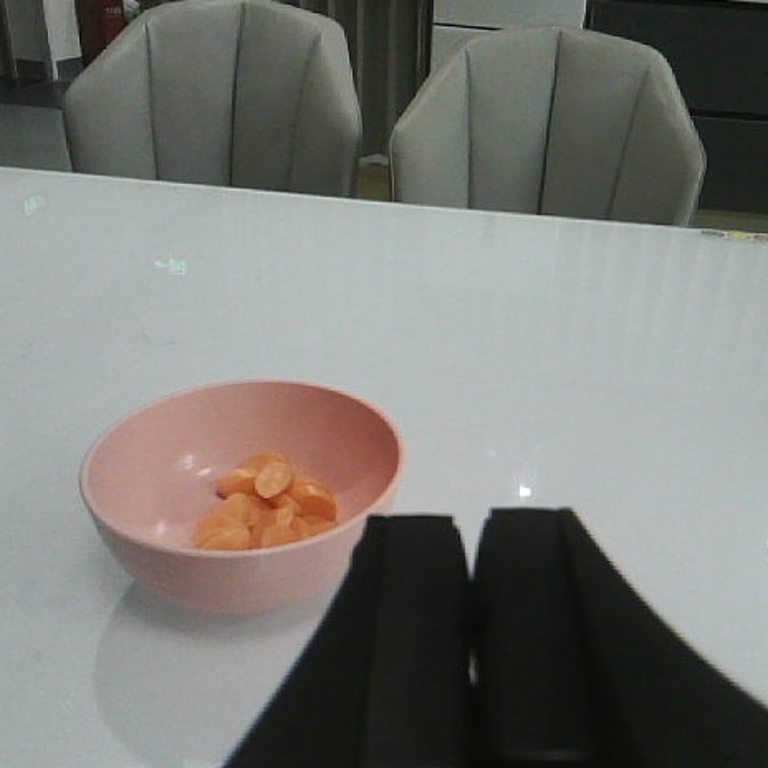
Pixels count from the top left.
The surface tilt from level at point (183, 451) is 65 deg.
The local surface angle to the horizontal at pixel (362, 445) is 68 deg.
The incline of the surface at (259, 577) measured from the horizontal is 80 deg.
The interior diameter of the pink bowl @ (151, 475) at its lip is 12.7 centimetres.
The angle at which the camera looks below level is 29 deg.
